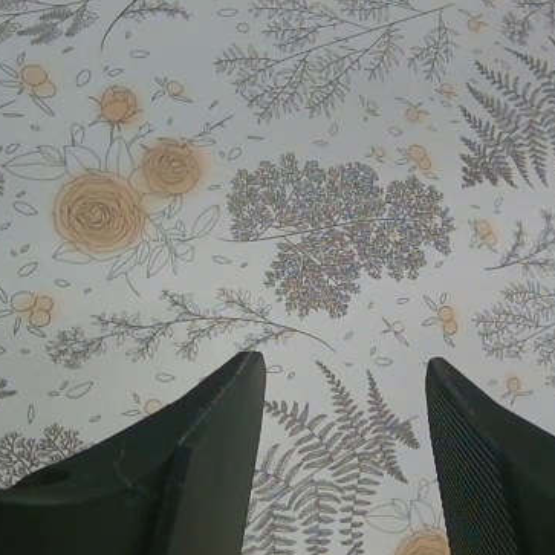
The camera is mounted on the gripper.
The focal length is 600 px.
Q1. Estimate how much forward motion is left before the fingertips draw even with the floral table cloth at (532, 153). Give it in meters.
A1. 0.237 meters

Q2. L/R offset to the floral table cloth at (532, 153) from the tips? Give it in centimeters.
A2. 12.1 centimeters right

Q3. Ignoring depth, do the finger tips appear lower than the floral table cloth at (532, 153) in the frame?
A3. yes

